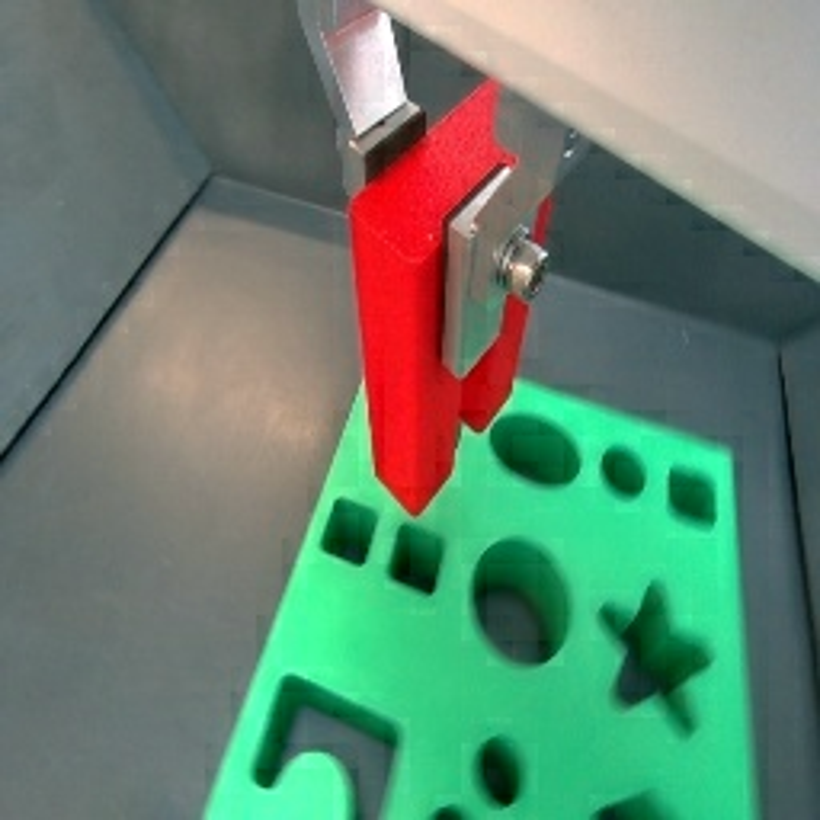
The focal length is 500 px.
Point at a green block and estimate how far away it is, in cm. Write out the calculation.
Position in the image: (558, 632)
Endpoints: (283, 600), (741, 600)
Span in the image = 741 - 283 = 458 px
Real span ≈ 24.3 cm
Depth = focal length · real span / span in the image = 500 · 24.3 / 458 = 26.5 cm
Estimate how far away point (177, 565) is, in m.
0.324
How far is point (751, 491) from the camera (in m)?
0.351
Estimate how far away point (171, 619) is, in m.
0.307
